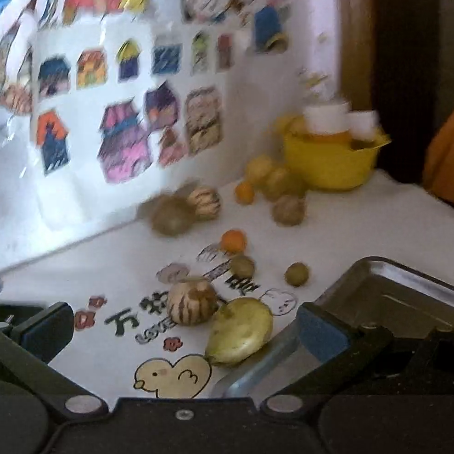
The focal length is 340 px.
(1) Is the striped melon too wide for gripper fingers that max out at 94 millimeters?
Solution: no
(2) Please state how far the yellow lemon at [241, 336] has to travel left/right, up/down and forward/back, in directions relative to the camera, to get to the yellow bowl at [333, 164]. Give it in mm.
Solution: right by 194 millimeters, then up by 193 millimeters, then forward by 240 millimeters
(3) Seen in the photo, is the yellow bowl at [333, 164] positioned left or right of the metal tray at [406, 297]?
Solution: left
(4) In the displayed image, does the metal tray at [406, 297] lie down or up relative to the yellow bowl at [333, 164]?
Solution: down
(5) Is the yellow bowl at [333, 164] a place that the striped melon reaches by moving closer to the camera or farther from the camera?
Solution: farther
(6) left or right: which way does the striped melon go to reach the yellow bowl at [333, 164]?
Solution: right
